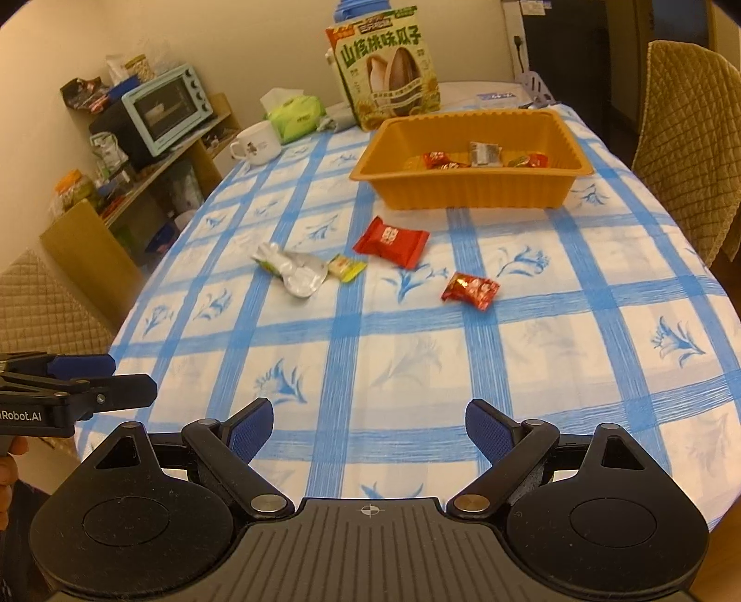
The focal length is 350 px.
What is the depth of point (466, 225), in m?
0.370
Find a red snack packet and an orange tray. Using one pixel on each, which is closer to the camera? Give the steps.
Red snack packet: pixel (399, 245), depth ≈ 34.6 cm
Orange tray: pixel (392, 164), depth ≈ 46.5 cm
Depths: 34.6 < 46.5
Closer: red snack packet
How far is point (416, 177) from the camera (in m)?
0.348
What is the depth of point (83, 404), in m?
0.124
